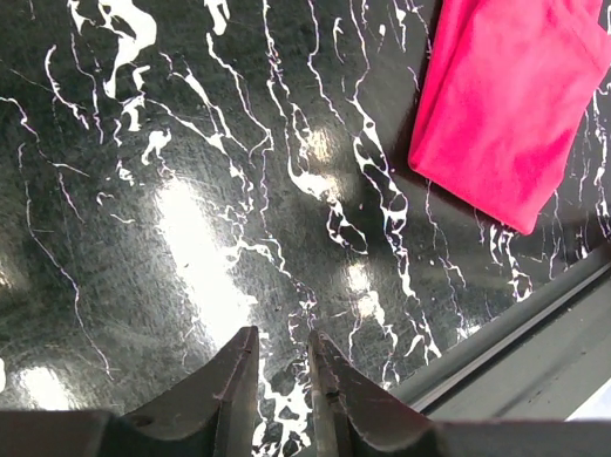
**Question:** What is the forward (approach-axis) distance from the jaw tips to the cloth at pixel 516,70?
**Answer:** About 0.280 meters.

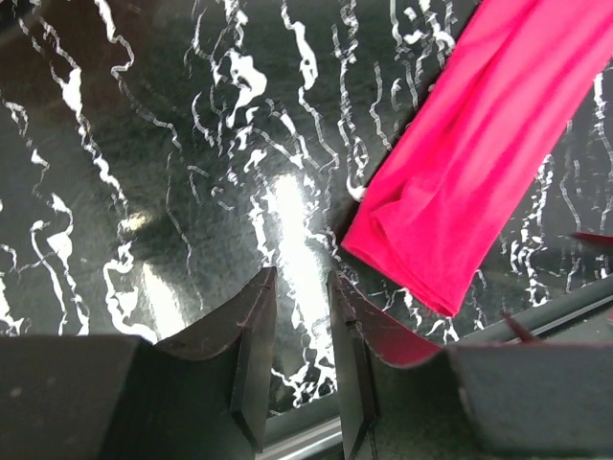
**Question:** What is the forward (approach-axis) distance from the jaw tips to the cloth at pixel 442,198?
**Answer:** About 0.174 meters.

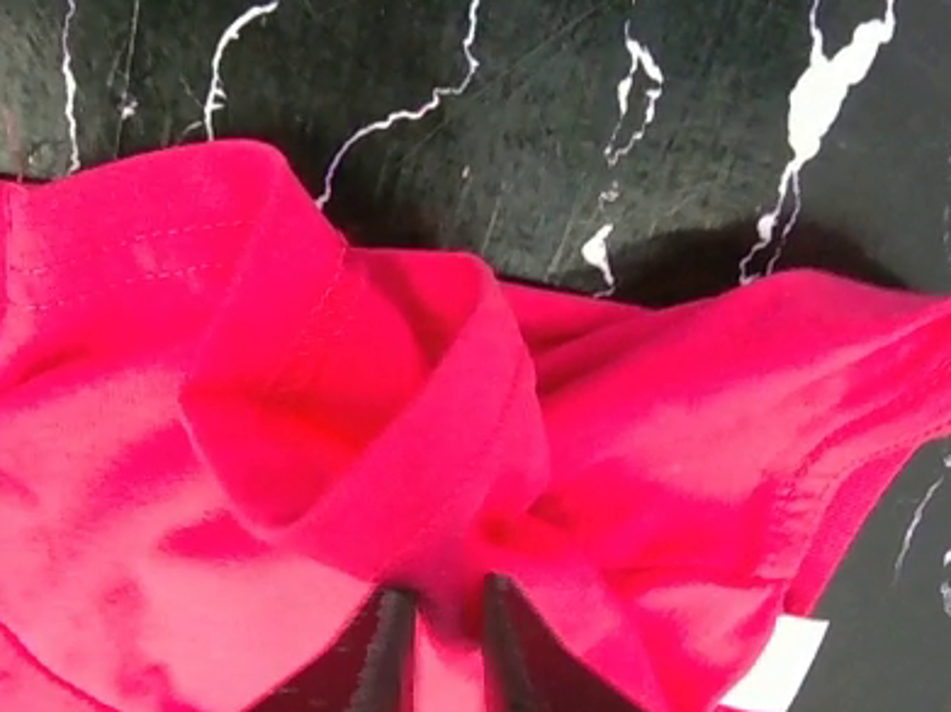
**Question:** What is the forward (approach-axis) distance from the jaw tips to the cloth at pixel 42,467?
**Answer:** About 0.031 meters.

